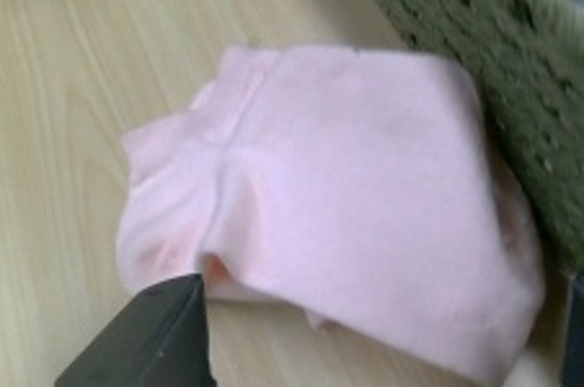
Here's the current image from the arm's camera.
**Question:** What does the pink cloth at <334, 199> measure across? Roughly is fine. Reply in plain English.
**Answer:** I'd say 79 mm.

